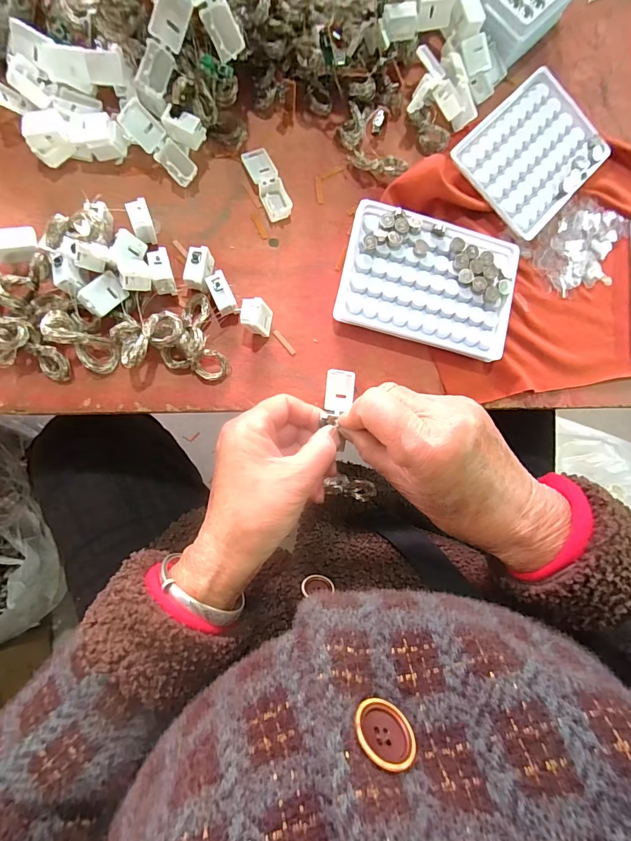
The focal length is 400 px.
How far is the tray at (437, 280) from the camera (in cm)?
30.6
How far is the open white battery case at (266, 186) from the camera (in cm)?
30.3
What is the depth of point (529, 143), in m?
0.33
